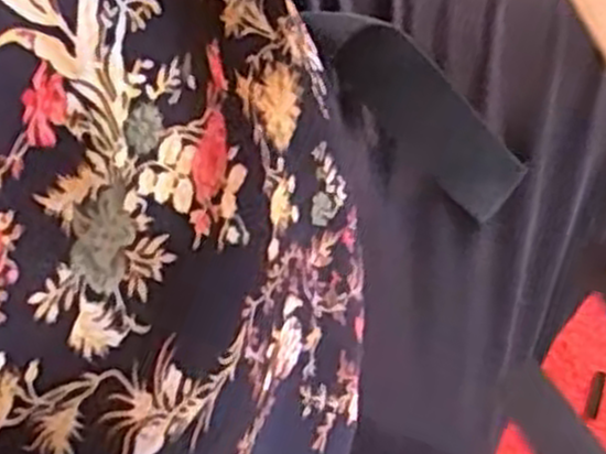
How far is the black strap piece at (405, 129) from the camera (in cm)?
35.1
